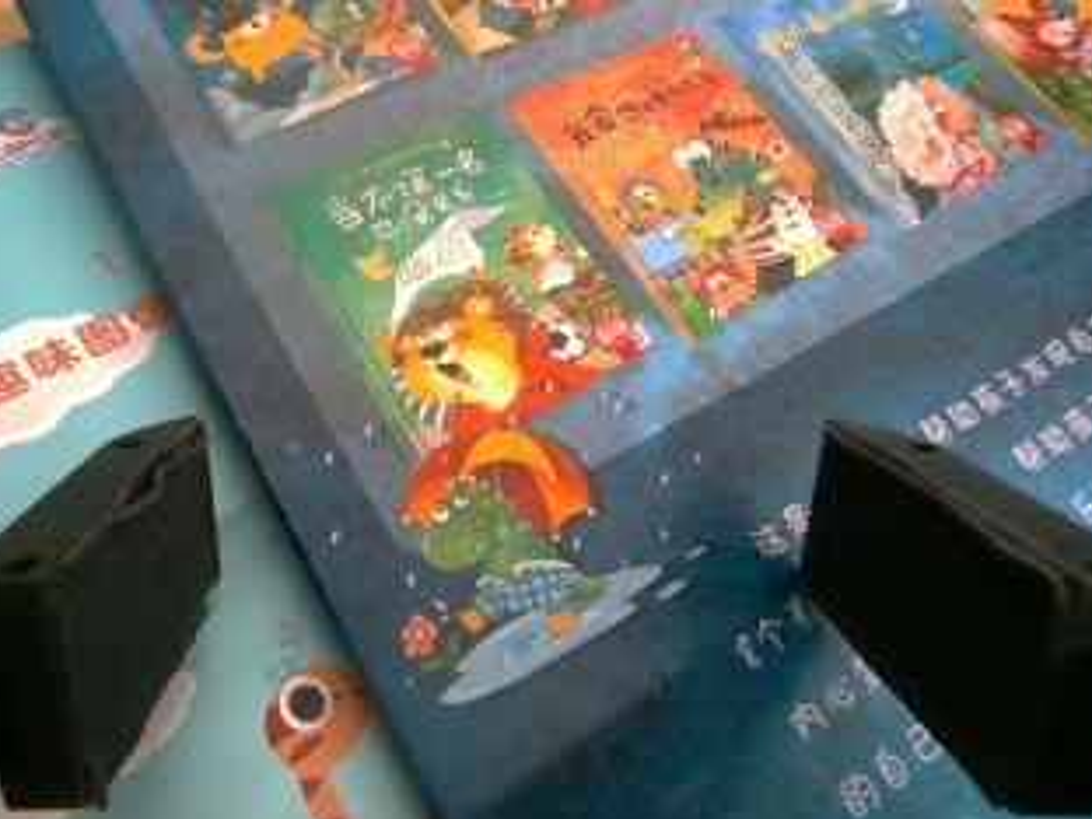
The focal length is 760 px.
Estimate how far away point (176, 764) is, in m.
0.090
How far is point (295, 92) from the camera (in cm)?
12.9
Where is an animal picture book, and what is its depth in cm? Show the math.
Pixel: (278, 61)
Opposite edges: (183, 71), (418, 71)
Size in pixels = 418 - 183 = 235 px
Actual size ≈ 4.0 cm
Distance = focal length × actual size / size in pixels = 760 × 4.0 / 235 = 12.9 cm
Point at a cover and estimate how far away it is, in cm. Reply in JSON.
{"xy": [708, 726], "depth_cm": 8.6}
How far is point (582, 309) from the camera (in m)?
0.117
